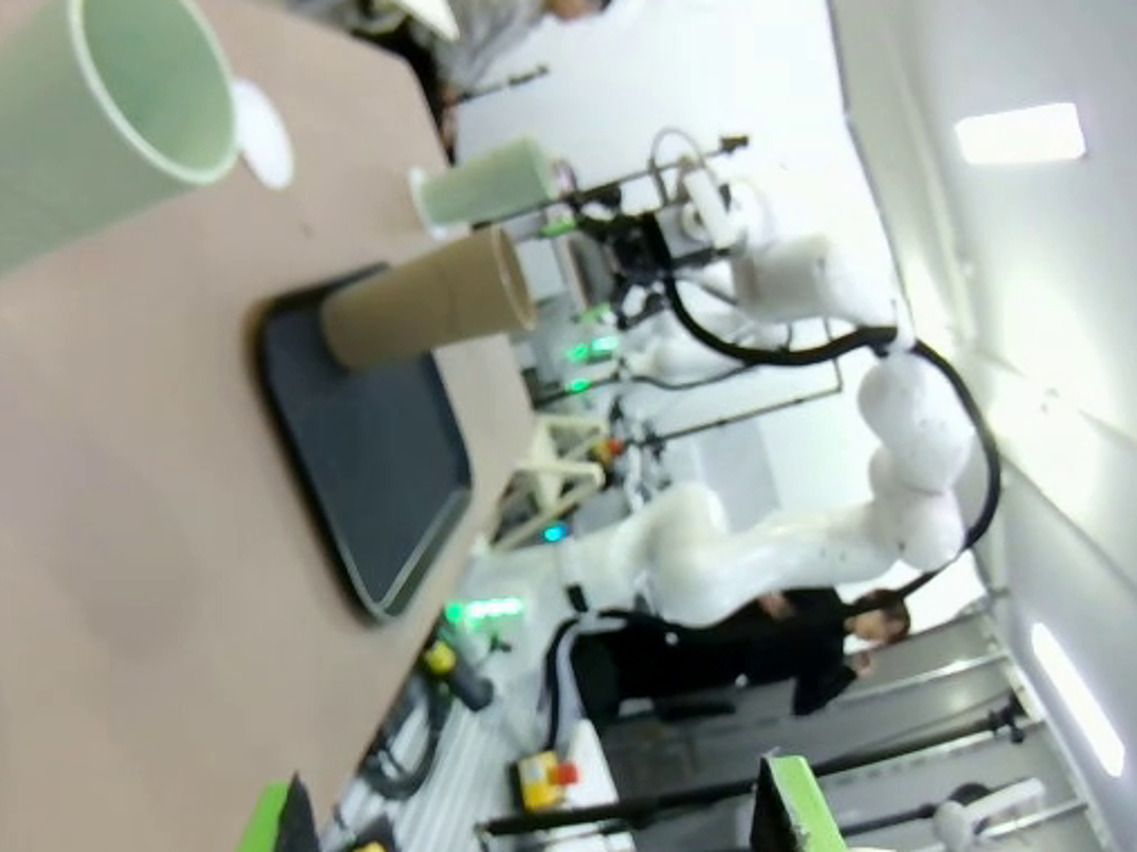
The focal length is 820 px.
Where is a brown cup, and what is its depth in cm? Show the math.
Position in the image: (463, 290)
Opposite edges: (410, 260), (437, 345)
Size in the image = √((437 − 410)² + (345 − 260)²) = 89 px
Real size ≈ 7.0 cm
Distance = focal length × real size / size in the image = 820 × 7.0 / 89 = 64.5 cm
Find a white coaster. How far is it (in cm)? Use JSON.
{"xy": [265, 137], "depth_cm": 62.5}
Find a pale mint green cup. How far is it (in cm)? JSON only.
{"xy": [95, 115], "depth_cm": 19.1}
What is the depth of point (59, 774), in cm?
30.9
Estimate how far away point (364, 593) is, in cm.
58.0
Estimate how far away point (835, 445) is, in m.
2.753
